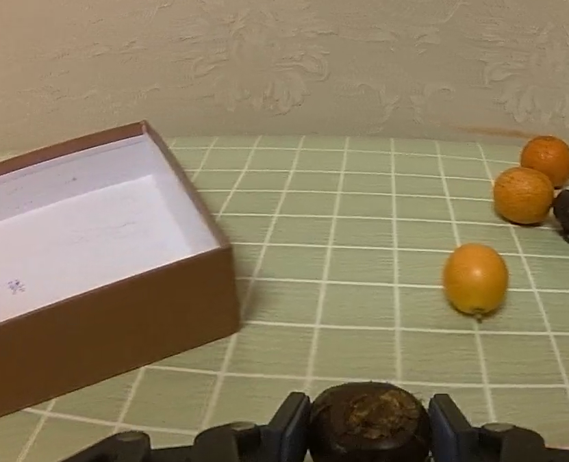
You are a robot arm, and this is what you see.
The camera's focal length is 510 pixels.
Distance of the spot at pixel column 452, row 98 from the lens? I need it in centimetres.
43.4 centimetres
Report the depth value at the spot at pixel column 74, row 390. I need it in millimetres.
208 millimetres
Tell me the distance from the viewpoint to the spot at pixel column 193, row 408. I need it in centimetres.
19.7 centimetres
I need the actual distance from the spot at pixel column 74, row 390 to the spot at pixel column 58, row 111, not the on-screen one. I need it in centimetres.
37.9 centimetres
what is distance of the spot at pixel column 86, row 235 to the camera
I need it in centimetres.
32.4 centimetres
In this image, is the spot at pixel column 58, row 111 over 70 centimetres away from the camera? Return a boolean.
false
